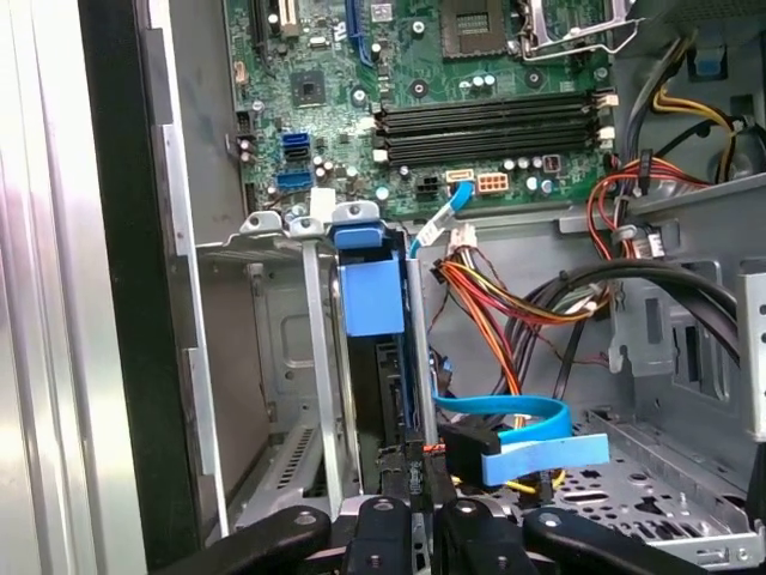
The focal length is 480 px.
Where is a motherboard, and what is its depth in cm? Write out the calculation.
Location: (387, 102)
Endpoints: (236, 110), (609, 110)
Apparent size = 609 - 236 = 373 px
Real size ≈ 24.2 cm
Distance from the camera = focal length · real size / apparent size = 480 · 24.2 / 373 = 31.1 cm
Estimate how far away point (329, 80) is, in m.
0.312
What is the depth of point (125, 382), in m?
0.158
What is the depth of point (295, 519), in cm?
10.8
